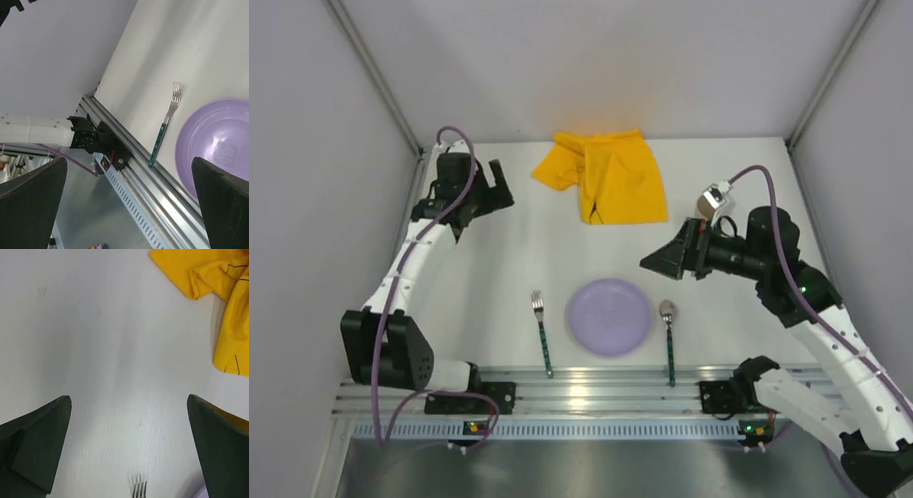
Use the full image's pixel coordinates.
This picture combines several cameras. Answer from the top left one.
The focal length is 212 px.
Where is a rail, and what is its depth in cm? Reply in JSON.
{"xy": [139, 162], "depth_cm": 55.3}
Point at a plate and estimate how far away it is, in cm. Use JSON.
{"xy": [231, 145], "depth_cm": 38.6}
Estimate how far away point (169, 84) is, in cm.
52.9
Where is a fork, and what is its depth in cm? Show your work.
Position in the image: (165, 121)
Endpoints: (151, 168), (179, 83)
Apparent size = √((179 - 151)² + (168 - 83)²) = 89 px
Physical size ≈ 21.7 cm
Depth = focal length × physical size / apparent size = 212 × 21.7 / 89 = 51.7 cm
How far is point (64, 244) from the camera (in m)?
0.77
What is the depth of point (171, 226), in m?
0.45
